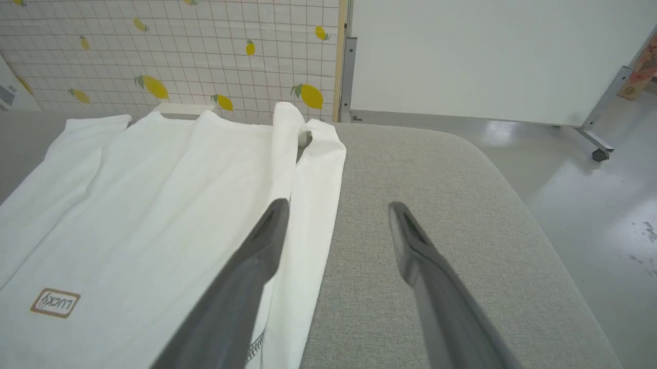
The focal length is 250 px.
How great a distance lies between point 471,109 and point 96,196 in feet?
4.23

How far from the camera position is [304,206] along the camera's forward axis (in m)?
0.30

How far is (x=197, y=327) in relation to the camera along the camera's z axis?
0.181ft

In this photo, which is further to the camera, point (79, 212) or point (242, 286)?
point (79, 212)

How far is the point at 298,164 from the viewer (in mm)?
359

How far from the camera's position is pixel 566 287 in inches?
9.91

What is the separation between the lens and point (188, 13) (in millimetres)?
776

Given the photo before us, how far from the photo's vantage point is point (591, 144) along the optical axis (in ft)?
3.93

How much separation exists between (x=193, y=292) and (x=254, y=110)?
87.9cm

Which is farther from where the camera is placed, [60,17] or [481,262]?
[60,17]

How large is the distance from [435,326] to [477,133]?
1.38 metres

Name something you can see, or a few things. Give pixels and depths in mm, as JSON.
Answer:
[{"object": "garment", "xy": [154, 205], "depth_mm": 289}, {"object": "wheeled stand", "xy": [487, 56], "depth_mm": 970}]

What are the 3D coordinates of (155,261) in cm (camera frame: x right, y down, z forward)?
(-16.7, 7.5, 24.3)

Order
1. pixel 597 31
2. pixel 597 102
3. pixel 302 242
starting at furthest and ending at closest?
pixel 597 102
pixel 597 31
pixel 302 242

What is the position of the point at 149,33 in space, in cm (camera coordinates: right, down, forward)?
(-59.6, -50.6, 81.8)

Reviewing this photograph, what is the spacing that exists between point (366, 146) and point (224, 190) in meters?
0.23

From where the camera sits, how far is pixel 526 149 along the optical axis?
1.14 metres

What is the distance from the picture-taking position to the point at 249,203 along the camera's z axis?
0.30m
